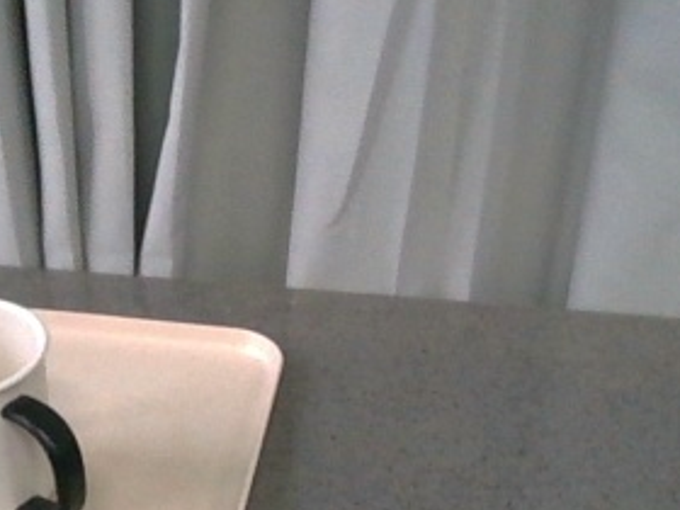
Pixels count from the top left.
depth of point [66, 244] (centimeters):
68
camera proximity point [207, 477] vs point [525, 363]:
point [207, 477]
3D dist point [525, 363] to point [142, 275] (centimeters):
28
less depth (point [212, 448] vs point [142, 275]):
point [212, 448]
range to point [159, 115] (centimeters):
64
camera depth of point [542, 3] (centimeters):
59
